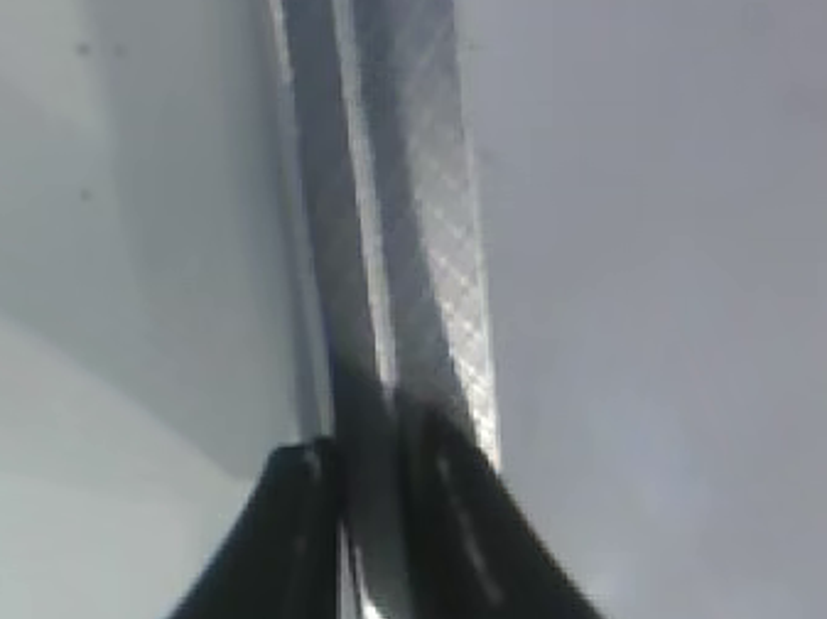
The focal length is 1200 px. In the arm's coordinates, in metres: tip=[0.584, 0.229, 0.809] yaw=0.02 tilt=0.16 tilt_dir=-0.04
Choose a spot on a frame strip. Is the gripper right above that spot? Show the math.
Frame strip: pixel (369, 38)
Where the gripper would land: (368, 500)
Error right in the picture ≈ 0.000 m
Error up in the picture ≈ 0.048 m
Picture right, in the arm's axes = (cos(yaw), sin(yaw)) = (cos(0.02), sin(0.02)) = (1.000, 0.020)
Picture up, in the arm's axes = (-sin(yaw), cos(yaw)) = (-0.020, 1.000)
Move = error right * picture right + error up * picture up = 0.000 * (1.000, 0.020) + 0.048 * (-0.020, 1.000) = (-0.001, 0.048) m
Goal = tip + move = (0.584, 0.229) + (-0.001, 0.048) = (0.583, 0.277) m
Length of the move = sqrt((-0.001)^2 + 0.048^2) = 0.048 m
Lined up (within 0.02 m)? 0.048 >= 0.02, so no
